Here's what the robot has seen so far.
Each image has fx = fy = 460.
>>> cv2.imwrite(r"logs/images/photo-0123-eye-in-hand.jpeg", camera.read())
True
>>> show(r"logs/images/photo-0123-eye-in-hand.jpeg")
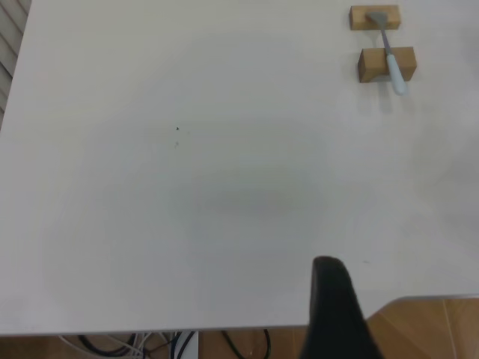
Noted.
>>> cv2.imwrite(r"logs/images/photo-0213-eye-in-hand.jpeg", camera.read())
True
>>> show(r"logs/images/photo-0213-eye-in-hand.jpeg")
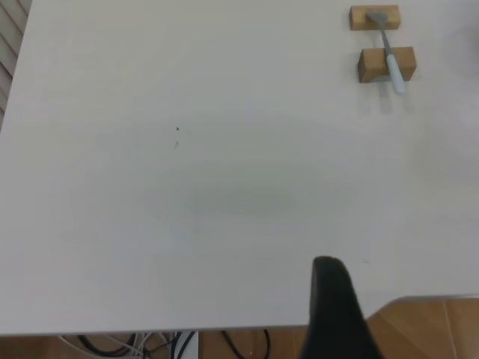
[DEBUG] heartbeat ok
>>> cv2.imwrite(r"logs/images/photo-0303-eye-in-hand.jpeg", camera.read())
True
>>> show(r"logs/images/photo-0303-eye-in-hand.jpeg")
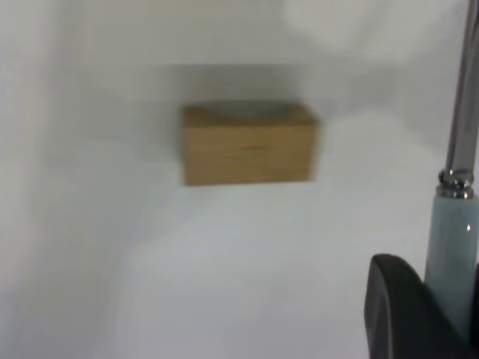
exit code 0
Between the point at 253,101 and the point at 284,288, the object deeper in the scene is the point at 284,288.
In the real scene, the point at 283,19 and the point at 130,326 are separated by twenty centimetres, point to point.
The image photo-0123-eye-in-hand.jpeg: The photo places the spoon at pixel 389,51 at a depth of fifty-three centimetres.
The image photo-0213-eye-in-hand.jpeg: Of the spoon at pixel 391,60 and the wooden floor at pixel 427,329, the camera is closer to the spoon.
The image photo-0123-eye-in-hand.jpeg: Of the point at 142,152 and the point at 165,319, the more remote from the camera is the point at 142,152.
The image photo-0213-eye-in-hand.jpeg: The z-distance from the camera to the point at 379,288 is forty-five centimetres.
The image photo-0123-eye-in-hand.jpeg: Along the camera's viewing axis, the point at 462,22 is sixty centimetres out.
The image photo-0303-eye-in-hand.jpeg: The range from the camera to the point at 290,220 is twenty-six centimetres.
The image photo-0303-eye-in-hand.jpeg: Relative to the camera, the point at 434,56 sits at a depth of twenty-three centimetres.
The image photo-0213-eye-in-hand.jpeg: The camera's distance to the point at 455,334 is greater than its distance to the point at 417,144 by sixty-eight centimetres.
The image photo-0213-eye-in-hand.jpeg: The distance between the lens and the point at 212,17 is sixty-two centimetres.
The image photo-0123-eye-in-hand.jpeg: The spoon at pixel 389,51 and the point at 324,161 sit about fifteen centimetres from each other.
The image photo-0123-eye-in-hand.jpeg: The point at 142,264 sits forty-eight centimetres from the camera.
